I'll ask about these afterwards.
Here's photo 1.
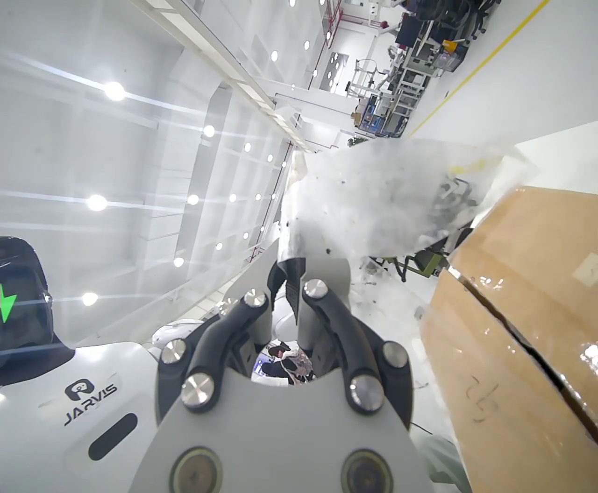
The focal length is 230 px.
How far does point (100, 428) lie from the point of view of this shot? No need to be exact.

Roughly 27 cm

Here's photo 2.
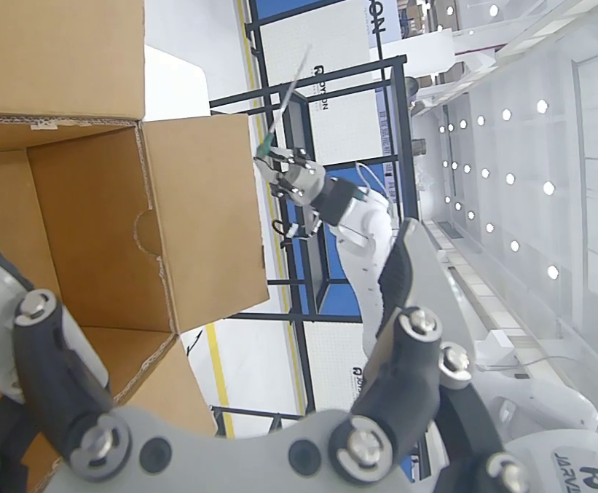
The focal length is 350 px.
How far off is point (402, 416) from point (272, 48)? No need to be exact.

Roughly 332 cm

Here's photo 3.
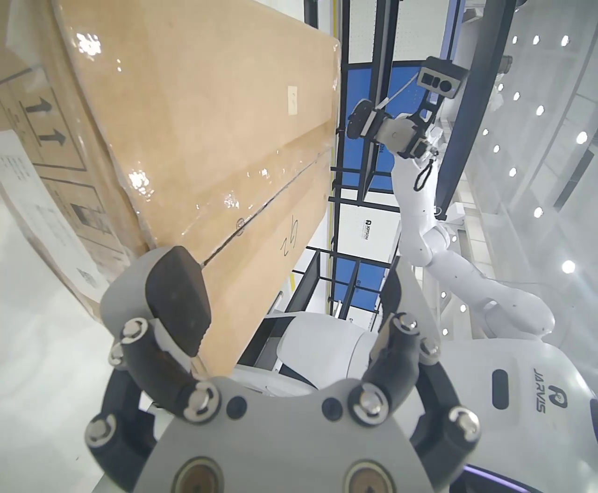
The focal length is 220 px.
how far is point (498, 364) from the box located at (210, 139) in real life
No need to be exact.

Roughly 55 cm

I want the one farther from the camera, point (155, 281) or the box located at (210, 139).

The box located at (210, 139)

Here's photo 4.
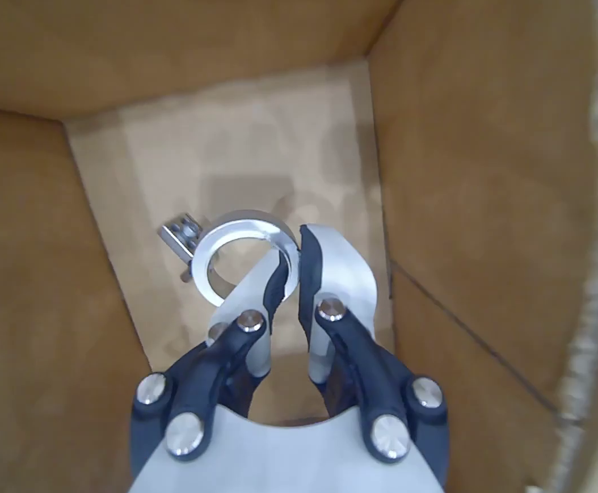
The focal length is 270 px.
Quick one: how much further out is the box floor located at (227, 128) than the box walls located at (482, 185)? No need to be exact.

Roughly 10 cm

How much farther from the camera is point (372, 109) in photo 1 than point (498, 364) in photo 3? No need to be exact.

491 cm

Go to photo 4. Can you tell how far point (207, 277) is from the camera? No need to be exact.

Roughly 13 cm

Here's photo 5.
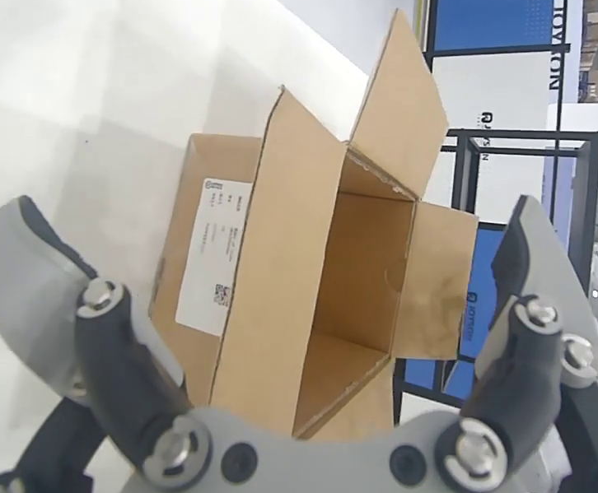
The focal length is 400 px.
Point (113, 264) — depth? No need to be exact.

Roughly 33 cm

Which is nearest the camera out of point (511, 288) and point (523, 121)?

Point (511, 288)

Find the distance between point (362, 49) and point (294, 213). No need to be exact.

Roughly 220 cm

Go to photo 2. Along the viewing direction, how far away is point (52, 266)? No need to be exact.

Roughly 37 cm

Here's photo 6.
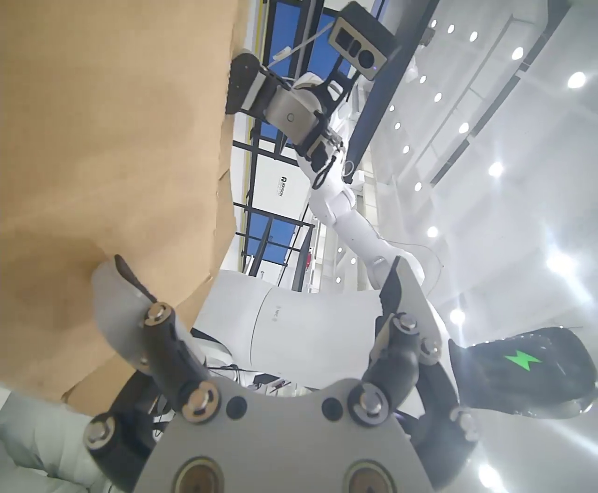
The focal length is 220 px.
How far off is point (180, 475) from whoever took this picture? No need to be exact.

Roughly 5 cm

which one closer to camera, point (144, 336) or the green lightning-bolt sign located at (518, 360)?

Point (144, 336)

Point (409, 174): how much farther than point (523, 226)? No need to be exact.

Roughly 184 cm

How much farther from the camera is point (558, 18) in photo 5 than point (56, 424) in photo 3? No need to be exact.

226 cm

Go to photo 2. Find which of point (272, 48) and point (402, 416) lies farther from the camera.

Point (272, 48)

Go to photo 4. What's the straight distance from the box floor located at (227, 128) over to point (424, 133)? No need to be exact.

Roughly 13 cm

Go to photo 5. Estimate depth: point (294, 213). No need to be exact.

Roughly 23 cm

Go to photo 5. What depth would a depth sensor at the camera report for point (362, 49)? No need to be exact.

Roughly 210 cm

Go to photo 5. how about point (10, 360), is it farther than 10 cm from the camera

Yes

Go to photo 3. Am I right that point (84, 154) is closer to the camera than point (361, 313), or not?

Yes

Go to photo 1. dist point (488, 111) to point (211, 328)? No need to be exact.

Roughly 291 cm

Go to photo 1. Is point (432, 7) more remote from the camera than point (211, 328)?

Yes

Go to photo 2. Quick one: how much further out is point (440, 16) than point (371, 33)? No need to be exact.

Roughly 214 cm

